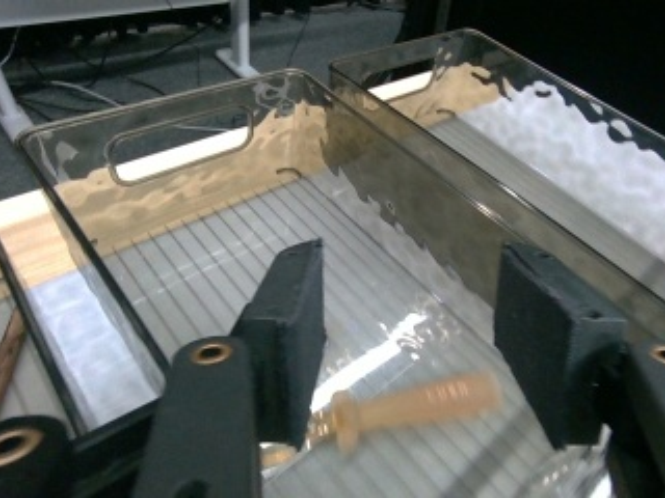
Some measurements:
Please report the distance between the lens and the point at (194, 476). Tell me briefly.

Somewhere near 0.049 meters.

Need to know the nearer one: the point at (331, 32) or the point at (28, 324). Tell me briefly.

Going with the point at (28, 324).

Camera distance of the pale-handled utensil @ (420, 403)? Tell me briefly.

Close to 0.210 meters.

